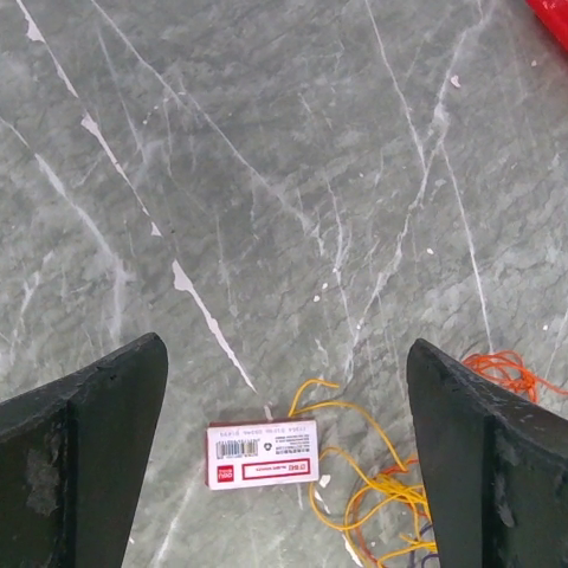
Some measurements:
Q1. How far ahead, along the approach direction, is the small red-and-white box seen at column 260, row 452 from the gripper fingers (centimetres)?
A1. 4.0 cm

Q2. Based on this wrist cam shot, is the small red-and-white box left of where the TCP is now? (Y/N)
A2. Y

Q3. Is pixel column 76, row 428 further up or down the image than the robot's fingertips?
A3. down

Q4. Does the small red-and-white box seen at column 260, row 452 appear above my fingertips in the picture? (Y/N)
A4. N

